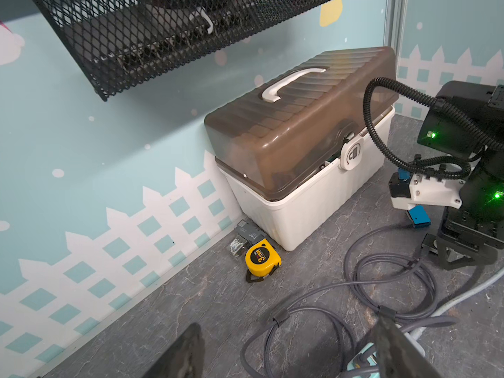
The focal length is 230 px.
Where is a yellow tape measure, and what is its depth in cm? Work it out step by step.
Location: (263, 258)
Edges: (248, 270), (274, 249)
Size in pixels = √((274 − 248)² + (270 − 249)²) = 33 px
Actual size ≈ 5.7 cm
Distance from the camera = focal length × actual size / size in pixels = 230 × 5.7 / 33 = 39.7 cm
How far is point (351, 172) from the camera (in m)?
0.441
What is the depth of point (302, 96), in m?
0.355
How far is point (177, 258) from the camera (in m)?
0.497
